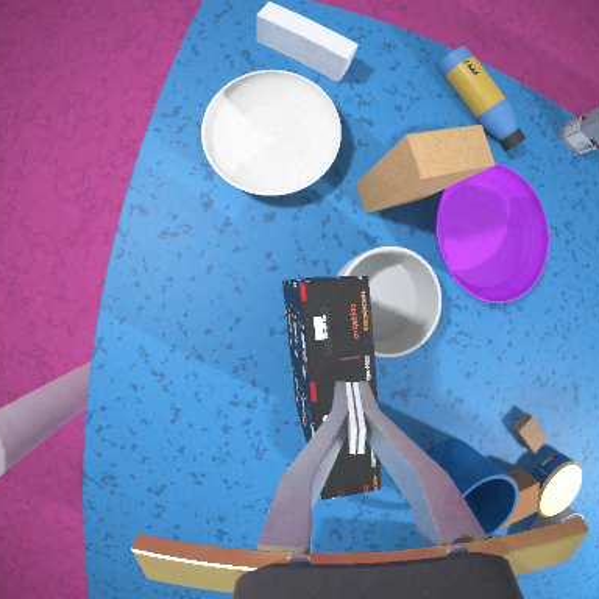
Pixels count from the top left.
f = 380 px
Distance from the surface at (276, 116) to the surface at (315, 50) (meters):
0.076
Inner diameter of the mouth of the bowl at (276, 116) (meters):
0.119
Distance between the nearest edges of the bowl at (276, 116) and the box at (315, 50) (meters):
0.032
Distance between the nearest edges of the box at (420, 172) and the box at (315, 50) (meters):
0.111
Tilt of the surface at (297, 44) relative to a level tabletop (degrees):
90
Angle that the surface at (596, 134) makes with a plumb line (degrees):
0
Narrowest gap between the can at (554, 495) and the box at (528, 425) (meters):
0.036
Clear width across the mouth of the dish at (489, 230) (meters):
0.139
